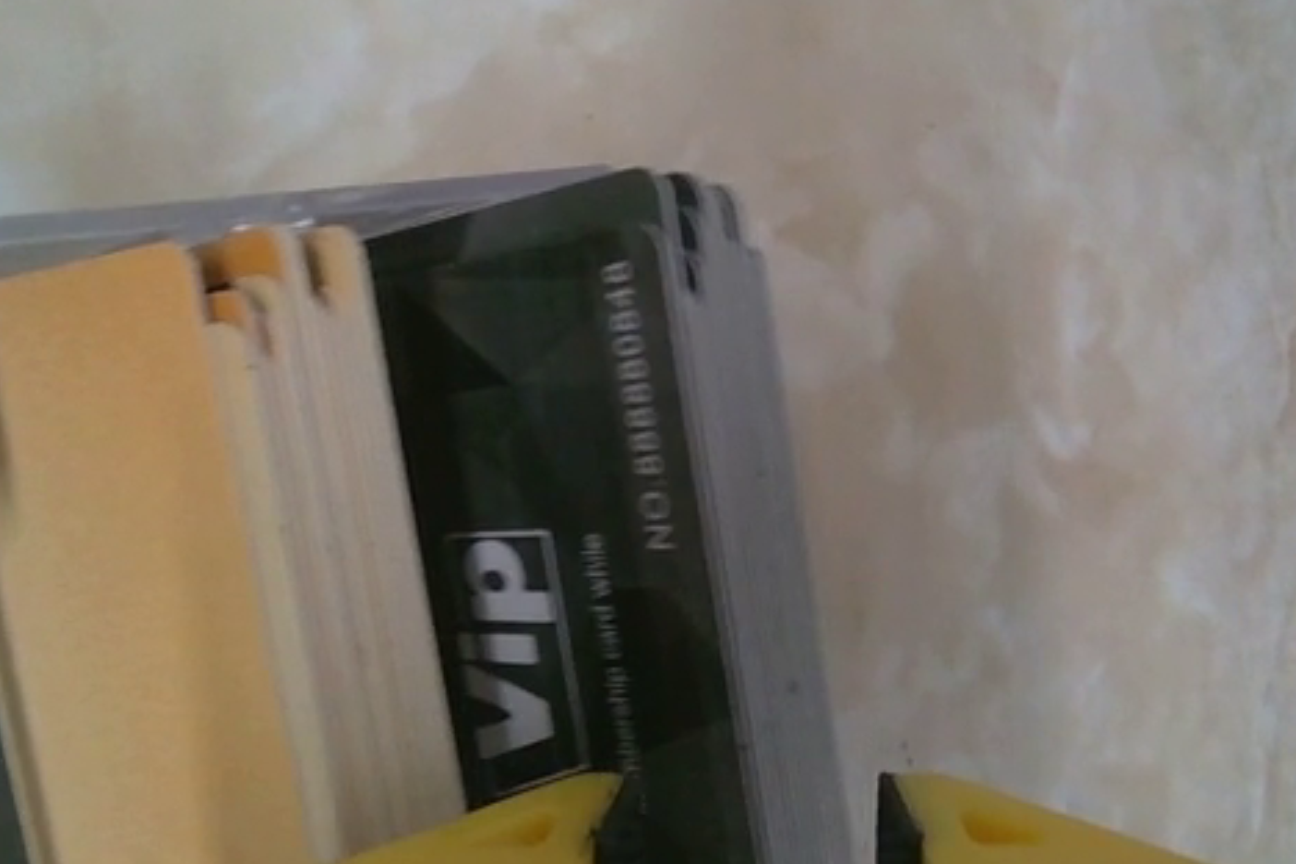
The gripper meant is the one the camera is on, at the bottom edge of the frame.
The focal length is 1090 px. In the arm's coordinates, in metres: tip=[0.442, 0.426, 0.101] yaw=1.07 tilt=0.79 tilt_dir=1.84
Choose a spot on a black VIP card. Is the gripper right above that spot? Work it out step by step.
Black VIP card: at (563, 571)
Going straight down, the gripper lands at: (706, 804)
Error right in the image ~ -0.008 m
Error up in the image ~ 0.022 m
Image right, in the arm's axes = (cos(yaw), sin(yaw)) = (cos(1.07), sin(1.07)) = (0.480, 0.877)
Image up, in the arm's axes = (-sin(yaw), cos(yaw)) = (-0.877, 0.480)
Move = error right * image right + error up * image up = -0.008 * (0.480, 0.877) + 0.022 * (-0.877, 0.480) = (-0.023, 0.004) m
Target = tip + move = (0.442, 0.426) + (-0.023, 0.004) = (0.419, 0.430) m
Length of the move = sqrt((-0.023)**2 + 0.004**2) = 0.023 m
Lined up (within 0.02 m)? 0.023 >= 0.02, so no
